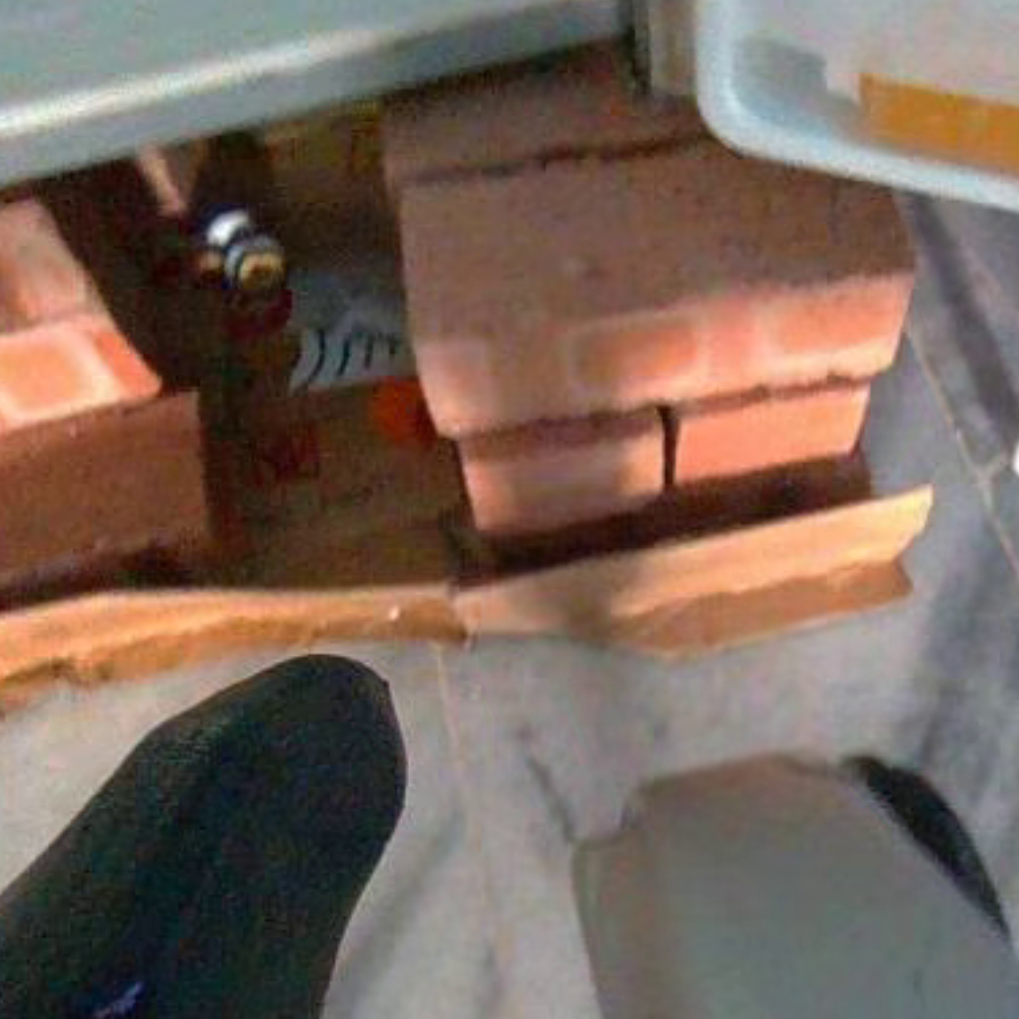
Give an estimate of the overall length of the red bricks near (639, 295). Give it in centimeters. ~20.4cm.
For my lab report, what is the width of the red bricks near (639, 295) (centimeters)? ~10.5cm.
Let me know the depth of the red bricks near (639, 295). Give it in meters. ~0.441m.
